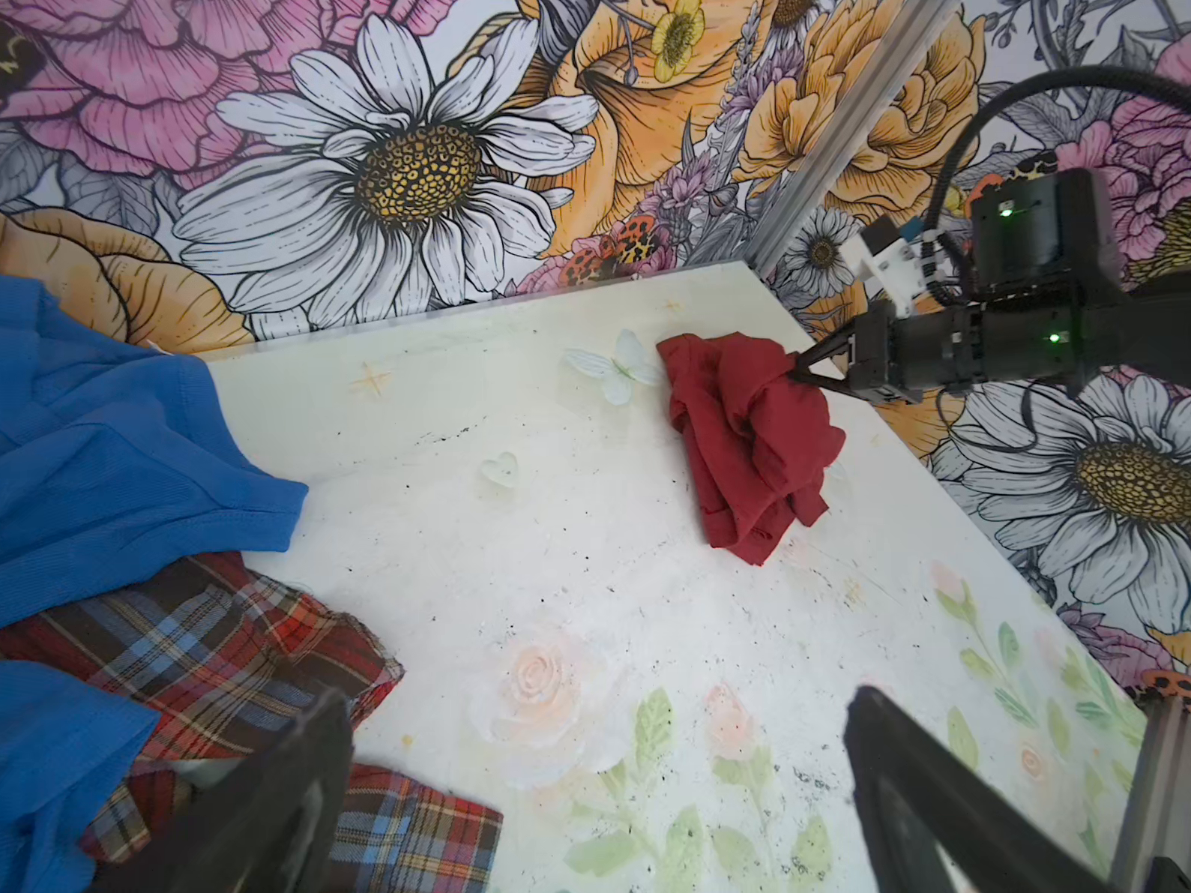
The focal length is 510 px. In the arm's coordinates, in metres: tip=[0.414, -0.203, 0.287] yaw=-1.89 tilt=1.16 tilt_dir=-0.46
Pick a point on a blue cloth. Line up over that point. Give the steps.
Blue cloth: at (77, 473)
Where the gripper would land: (450, 821)
Gap right in the image: about -0.220 m
Gap up in the image: about 0.131 m
Image right, in the arm's axes = (cos(yaw), sin(yaw)) = (cos(-1.89), sin(-1.89)) = (-0.314, -0.949)
Image up, in the arm's axes = (-sin(yaw), cos(yaw)) = (0.949, -0.314)
Move = gap right * image right + gap up * image up = -0.220 * (-0.314, -0.949) + 0.131 * (0.949, -0.314) = (0.193, 0.168) m
Goal = tip + move = (0.414, -0.203) + (0.193, 0.168) = (0.607, -0.035) m
Length of the move = sqrt(0.193^2 + 0.168^2) = 0.256 m
Lined up to begin with (within 0.02 m)? 0.256 >= 0.02, so no
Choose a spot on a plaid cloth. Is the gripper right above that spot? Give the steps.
Plaid cloth: at (217, 645)
Where the gripper would land: (450, 821)
Gap right in the image: about -0.142 m
Gap up in the image: about 0.072 m
Image right, in the arm's axes = (cos(yaw), sin(yaw)) = (cos(-1.89), sin(-1.89)) = (-0.314, -0.949)
Image up, in the arm's axes = (-sin(yaw), cos(yaw)) = (0.949, -0.314)
Move = gap right * image right + gap up * image up = -0.142 * (-0.314, -0.949) + 0.072 * (0.949, -0.314) = (0.113, 0.112) m
Goal = tip + move = (0.414, -0.203) + (0.113, 0.112) = (0.527, -0.091) m
Length of the move = sqrt(0.113^2 + 0.112^2) = 0.159 m
Lined up (within 0.02 m)? 0.159 >= 0.02, so no
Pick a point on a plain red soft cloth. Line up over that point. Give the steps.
Plain red soft cloth: at (752, 420)
Where the gripper would land: (450, 821)
Gap right in the image: about 0.224 m
Gap up in the image: about 0.290 m
Image right, in the arm's axes = (cos(yaw), sin(yaw)) = (cos(-1.89), sin(-1.89)) = (-0.314, -0.949)
Image up, in the arm's axes = (-sin(yaw), cos(yaw)) = (0.949, -0.314)
Move = gap right * image right + gap up * image up = 0.224 * (-0.314, -0.949) + 0.290 * (0.949, -0.314) = (0.205, -0.304) m
Goal = tip + move = (0.414, -0.203) + (0.205, -0.304) = (0.619, -0.507) m
Length of the move = sqrt(0.205^2 + (-0.304)^2) = 0.367 m
Lined up to begin with (within 0.02 m)? 0.367 >= 0.02, so no
